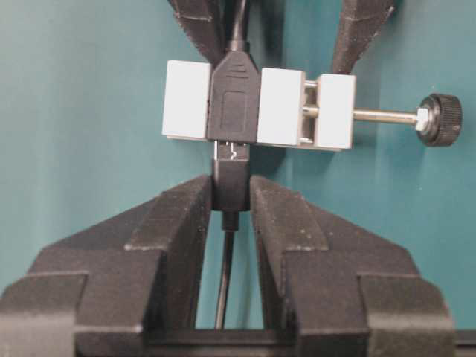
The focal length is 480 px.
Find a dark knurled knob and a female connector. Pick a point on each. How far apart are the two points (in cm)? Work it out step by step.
Dark knurled knob: pixel (440, 120), depth ≈ 14.6 cm
Female connector: pixel (256, 104), depth ≈ 15.2 cm
Offset across the image ≈ 5.6 cm
Depth offset = 15.2 − 14.6 = 0.6 cm
Distance = √(offset across the image² + depth offset²) = √(5.6² + 0.6²) = 5.6 cm
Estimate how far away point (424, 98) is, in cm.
15.7
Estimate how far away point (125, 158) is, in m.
0.176
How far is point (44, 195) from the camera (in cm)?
17.7
